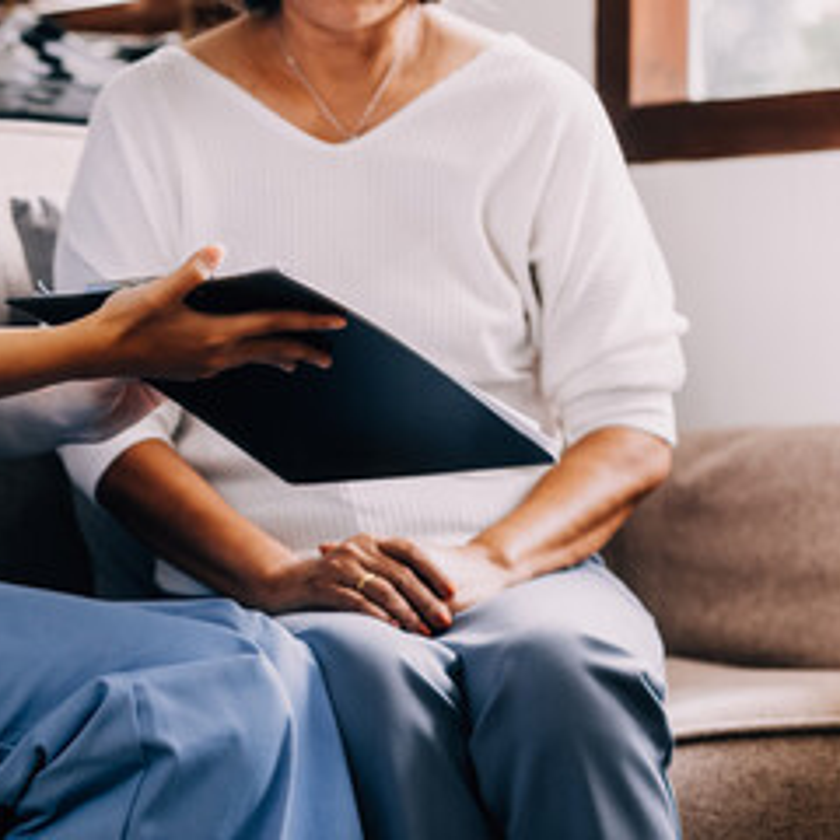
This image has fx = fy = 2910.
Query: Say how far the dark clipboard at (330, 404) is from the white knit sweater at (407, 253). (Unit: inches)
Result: Somewhere around 15.2 inches.
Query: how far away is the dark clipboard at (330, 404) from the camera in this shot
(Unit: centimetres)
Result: 190.5 centimetres.
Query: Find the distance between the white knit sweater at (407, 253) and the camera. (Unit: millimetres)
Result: 2264 millimetres.
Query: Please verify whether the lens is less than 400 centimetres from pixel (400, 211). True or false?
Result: true
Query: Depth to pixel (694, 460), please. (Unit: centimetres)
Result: Maybe 244.6 centimetres.
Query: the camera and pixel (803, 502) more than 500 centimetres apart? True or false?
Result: false
